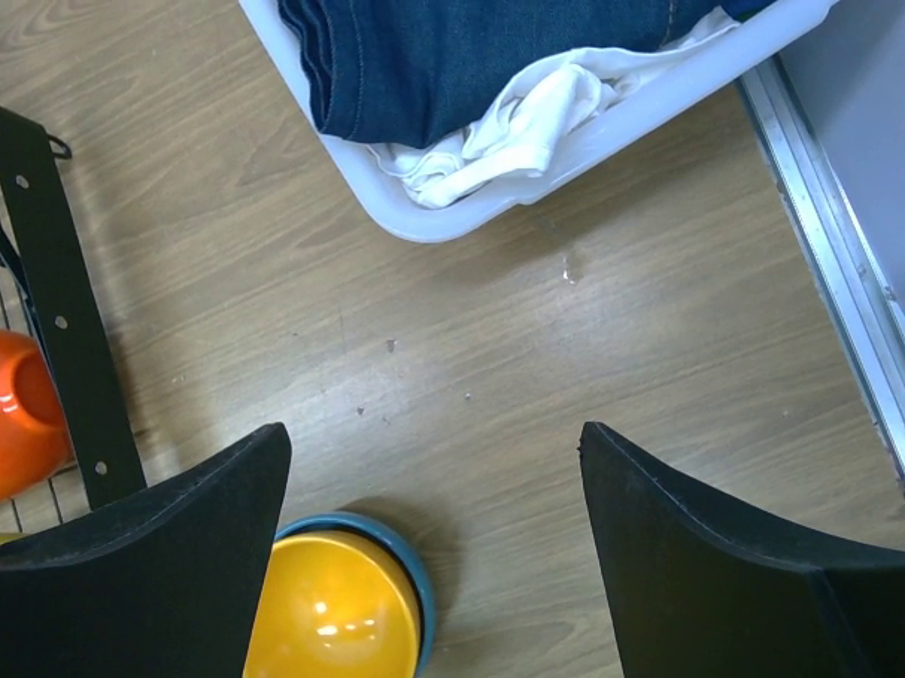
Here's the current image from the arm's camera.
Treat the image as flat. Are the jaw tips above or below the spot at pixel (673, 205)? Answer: In the image, the jaw tips are below the spot at pixel (673, 205).
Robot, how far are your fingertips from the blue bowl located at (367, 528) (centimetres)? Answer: It measures 20.1 cm.
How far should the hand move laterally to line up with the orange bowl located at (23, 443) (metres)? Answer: 0.247 m to the left or so.
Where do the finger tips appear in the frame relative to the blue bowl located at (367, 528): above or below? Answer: In the frame, the finger tips are above the blue bowl located at (367, 528).
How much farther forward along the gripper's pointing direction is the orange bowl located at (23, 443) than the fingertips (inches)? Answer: Approximately 4.0 in.
